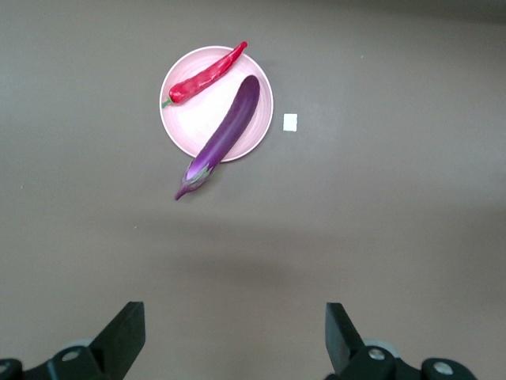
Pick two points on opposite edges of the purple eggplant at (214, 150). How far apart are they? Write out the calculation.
Actual size ≈ 22.2 cm
Opposite edges: (188, 192), (258, 82)
Apparent size = √((258 - 188)² + (192 - 82)²) = 130 px
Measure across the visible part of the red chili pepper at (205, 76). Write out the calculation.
Actual size ≈ 15.8 cm
Opposite edges: (162, 104), (239, 55)
Apparent size = √((239 - 162)² + (104 - 55)²) = 91 px
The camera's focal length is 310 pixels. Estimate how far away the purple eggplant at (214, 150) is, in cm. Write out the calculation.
Depth = focal length · actual size / apparent size = 310 · 22.2 / 130 = 52.9 cm
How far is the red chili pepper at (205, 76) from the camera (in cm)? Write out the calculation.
Depth = focal length · actual size / apparent size = 310 · 15.8 / 91 = 53.8 cm
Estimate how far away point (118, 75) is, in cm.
55.2
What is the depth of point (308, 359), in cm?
60.2
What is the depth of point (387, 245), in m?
0.582
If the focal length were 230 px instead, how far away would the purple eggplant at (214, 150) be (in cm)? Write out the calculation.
Depth = focal length · actual size / apparent size = 230 · 22.2 / 130 = 39.3 cm
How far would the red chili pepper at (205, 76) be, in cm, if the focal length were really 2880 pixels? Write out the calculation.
Depth = focal length · actual size / apparent size = 2880 · 15.8 / 91 = 500.0 cm
